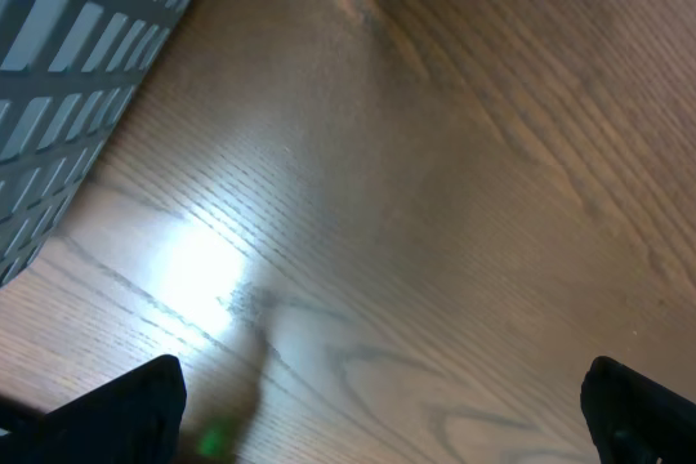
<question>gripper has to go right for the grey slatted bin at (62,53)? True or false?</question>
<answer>false</answer>
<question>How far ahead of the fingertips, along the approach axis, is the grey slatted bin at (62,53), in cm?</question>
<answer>9.2 centimetres</answer>
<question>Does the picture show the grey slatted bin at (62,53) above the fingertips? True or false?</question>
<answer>true</answer>
